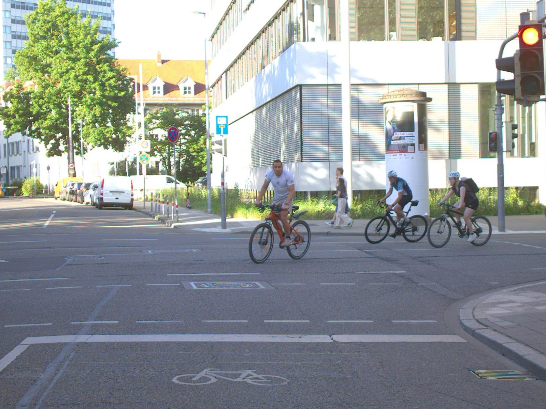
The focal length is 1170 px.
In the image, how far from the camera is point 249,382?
917 centimetres

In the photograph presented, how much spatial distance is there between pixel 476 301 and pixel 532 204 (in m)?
27.6

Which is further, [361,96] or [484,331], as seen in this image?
[361,96]

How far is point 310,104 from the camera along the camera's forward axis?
47467 millimetres

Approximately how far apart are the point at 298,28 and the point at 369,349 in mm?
40560

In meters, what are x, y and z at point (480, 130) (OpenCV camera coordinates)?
(8.49, -3.02, 47.89)

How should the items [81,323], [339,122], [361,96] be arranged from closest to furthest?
[81,323] → [361,96] → [339,122]

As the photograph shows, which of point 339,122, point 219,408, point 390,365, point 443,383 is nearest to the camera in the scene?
point 219,408

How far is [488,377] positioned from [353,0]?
114 ft

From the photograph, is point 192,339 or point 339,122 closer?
point 192,339

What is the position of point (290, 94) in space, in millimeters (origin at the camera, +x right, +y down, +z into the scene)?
(797, -4939, 53060)

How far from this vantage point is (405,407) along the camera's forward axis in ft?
26.6

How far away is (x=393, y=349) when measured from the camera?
11.0m

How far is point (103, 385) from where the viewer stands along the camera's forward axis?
8888 millimetres

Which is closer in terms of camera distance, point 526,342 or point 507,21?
point 526,342

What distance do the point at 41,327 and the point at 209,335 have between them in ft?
6.36

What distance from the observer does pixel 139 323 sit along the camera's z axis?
12630 millimetres

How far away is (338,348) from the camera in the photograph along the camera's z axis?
36.0ft

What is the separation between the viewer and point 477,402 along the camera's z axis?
331 inches

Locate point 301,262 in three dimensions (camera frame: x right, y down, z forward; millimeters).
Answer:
(512, 1040, 21128)

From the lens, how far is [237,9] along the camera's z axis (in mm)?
78091

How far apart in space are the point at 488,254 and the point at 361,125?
68.4 ft

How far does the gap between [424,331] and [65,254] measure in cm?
1355
